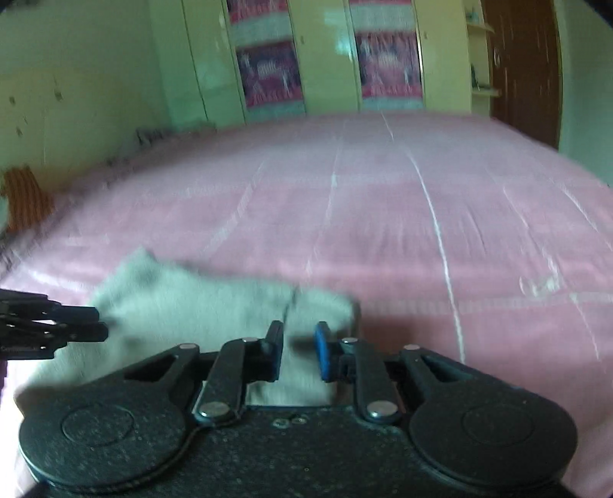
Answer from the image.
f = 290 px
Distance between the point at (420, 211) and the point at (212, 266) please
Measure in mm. 300mm
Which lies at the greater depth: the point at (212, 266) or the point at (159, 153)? The point at (159, 153)
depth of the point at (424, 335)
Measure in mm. 219mm
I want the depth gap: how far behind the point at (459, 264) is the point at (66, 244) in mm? 255mm
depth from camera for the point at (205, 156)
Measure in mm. 811mm
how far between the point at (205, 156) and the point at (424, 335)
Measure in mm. 813mm
